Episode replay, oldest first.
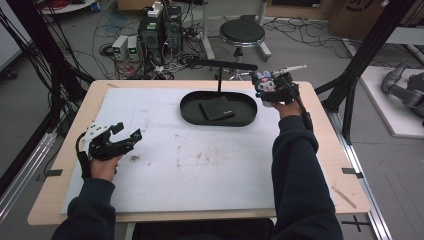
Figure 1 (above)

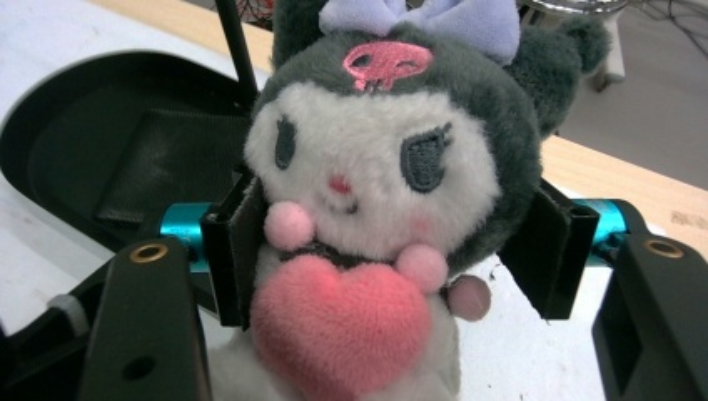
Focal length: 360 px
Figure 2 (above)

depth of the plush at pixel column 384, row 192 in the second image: 79 mm
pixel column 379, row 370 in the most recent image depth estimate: 67 mm
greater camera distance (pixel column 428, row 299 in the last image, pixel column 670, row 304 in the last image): pixel column 428, row 299 in the last image
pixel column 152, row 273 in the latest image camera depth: 65 mm
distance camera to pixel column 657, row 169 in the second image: 1166 mm
